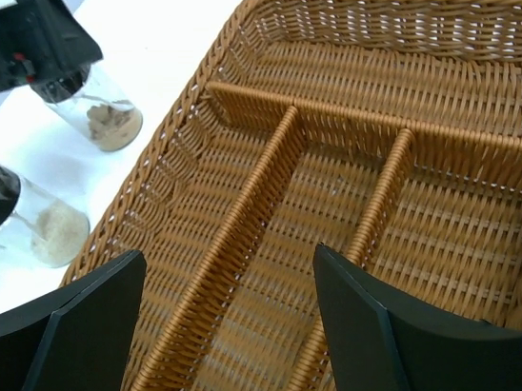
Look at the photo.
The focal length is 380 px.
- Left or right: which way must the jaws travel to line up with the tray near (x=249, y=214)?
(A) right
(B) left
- (A)
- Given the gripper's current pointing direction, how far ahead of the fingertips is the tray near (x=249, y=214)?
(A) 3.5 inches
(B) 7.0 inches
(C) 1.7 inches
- (A)
